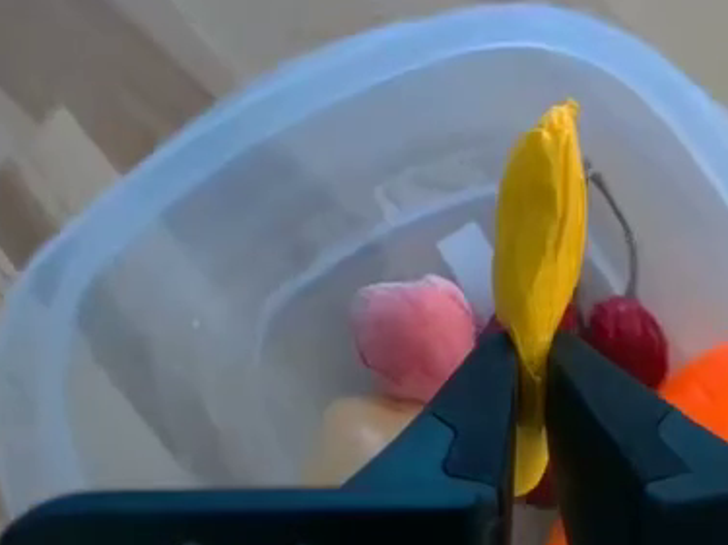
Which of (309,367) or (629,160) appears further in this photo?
(309,367)

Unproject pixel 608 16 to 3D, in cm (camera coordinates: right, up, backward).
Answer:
(6.3, 6.6, -15.2)

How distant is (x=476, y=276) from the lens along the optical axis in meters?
0.163

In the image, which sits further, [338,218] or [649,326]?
[338,218]

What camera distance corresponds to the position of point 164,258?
187 millimetres

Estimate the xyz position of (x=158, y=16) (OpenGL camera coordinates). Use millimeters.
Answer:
(-56, 71, -183)

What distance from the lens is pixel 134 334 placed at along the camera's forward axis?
0.193 meters

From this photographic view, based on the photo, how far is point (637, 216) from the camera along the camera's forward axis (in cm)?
15.4

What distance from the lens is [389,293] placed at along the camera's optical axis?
154mm

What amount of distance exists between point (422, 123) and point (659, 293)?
0.249 feet

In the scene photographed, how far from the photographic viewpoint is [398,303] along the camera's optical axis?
0.151 metres

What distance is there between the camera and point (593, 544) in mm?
72

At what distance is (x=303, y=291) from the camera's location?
0.579 feet

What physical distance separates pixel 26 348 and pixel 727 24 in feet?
0.712

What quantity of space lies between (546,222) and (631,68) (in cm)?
8.1

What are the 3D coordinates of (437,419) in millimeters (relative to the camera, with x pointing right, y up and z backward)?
(9, -17, -72)

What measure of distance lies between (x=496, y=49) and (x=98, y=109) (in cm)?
11.4

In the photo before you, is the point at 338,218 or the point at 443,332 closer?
the point at 443,332

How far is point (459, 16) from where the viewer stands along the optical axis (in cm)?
16.2

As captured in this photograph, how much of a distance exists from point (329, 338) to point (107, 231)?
0.234 feet
